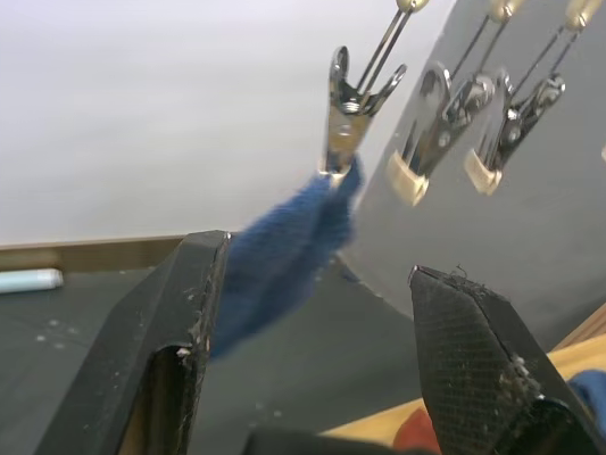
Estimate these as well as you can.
checking depth order, the spot at 490,324 or the spot at 60,278 nearer the camera? spot at 490,324
checking depth order, the spot at 483,357 or the spot at 404,431 nearer the camera? spot at 483,357
Checking: how far is the spot at 152,296 from my camera right now in inches? Digits only. 2.7
From where this photo was taken, how far away is the spot at 529,400 in inches? Digits only. 2.4
